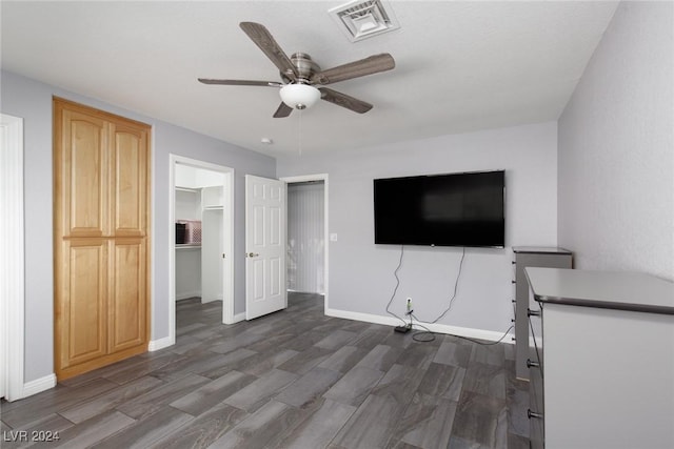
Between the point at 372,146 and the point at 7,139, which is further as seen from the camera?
the point at 372,146

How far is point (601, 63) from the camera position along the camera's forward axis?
6.04 ft

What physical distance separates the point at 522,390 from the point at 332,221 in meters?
2.97

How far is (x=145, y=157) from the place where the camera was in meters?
3.21

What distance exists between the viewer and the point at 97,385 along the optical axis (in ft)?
8.31

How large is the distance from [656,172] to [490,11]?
1.11m

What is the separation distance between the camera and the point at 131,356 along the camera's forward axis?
310cm

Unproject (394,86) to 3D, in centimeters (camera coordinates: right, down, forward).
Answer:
(46, -111, 250)

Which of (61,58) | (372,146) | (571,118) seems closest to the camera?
(61,58)

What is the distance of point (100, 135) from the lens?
2848 millimetres

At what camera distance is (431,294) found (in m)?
3.86

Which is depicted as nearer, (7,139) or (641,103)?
(641,103)

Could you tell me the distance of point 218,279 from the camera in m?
5.45

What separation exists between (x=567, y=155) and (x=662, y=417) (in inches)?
103

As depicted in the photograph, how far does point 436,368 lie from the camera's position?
283cm

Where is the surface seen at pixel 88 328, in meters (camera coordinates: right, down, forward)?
(-2.21, 0.93, 2.78)

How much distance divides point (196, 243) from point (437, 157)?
4362 millimetres

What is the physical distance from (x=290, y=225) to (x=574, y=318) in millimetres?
5857

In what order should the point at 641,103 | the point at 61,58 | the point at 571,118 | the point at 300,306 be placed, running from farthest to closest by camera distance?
the point at 300,306 → the point at 571,118 → the point at 61,58 → the point at 641,103

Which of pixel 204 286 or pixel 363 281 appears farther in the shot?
pixel 204 286

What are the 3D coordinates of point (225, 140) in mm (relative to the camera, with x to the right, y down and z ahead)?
(-1439, -1091, 4031)

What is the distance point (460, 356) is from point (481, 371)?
0.33 meters

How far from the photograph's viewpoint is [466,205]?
3.52 m
